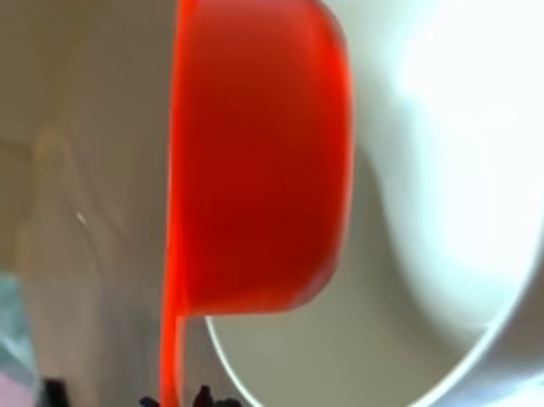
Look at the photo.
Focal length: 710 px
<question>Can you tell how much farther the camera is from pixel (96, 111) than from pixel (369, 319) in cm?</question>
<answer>52.6</answer>
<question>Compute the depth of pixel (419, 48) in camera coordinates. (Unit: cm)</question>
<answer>27.4</answer>
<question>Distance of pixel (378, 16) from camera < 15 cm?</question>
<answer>no</answer>
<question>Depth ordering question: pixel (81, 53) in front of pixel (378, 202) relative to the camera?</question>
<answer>no</answer>
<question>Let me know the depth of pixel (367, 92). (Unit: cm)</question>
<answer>29.4</answer>
